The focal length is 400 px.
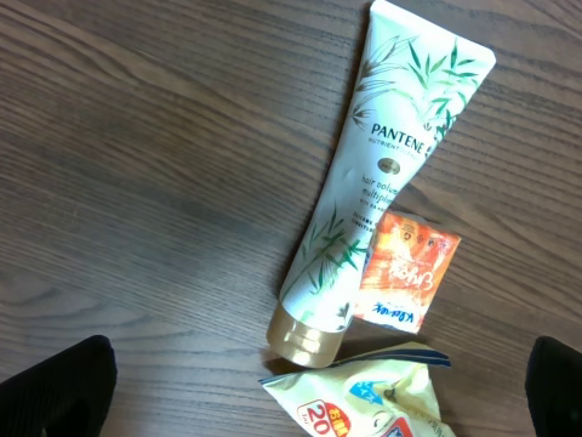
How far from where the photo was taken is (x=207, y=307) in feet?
0.926

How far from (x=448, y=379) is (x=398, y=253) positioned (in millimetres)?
144

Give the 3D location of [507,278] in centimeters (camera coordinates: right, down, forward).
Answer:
(16.3, 4.5, 28.6)

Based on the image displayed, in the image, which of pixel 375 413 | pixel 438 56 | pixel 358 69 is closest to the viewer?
pixel 438 56

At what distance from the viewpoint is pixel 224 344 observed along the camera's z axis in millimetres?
293

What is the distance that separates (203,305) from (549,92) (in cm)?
27.3

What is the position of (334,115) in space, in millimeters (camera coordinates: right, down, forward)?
(27, -64, 244)

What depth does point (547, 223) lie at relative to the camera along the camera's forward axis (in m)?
0.273

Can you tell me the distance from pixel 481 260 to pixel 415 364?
0.092m

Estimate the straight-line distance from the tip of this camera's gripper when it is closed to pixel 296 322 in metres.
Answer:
0.141

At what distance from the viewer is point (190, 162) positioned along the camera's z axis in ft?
0.818

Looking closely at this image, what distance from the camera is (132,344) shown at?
28.9 centimetres

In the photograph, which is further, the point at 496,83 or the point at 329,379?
the point at 329,379

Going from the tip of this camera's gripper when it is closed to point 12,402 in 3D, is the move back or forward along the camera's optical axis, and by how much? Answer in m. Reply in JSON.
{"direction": "back", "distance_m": 0.029}

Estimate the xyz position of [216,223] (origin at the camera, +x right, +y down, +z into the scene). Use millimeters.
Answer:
(-49, 4, 263)

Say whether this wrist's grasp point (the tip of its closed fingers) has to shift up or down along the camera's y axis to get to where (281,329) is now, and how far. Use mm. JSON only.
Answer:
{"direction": "down", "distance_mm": 33}

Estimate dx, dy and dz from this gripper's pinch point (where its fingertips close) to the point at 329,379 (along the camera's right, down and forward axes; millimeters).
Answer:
(22, 79, 181)

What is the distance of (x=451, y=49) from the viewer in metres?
0.211

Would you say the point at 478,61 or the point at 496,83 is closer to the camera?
the point at 478,61

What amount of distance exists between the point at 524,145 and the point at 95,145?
0.274m

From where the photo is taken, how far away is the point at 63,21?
222 millimetres

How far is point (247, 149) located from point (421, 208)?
0.123 metres

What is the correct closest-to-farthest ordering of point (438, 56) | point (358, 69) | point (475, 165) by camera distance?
1. point (438, 56)
2. point (358, 69)
3. point (475, 165)

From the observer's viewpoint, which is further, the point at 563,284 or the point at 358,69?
the point at 563,284

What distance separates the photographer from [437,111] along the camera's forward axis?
0.687 ft

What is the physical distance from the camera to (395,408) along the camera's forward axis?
0.284m

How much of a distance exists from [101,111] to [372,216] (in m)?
0.170
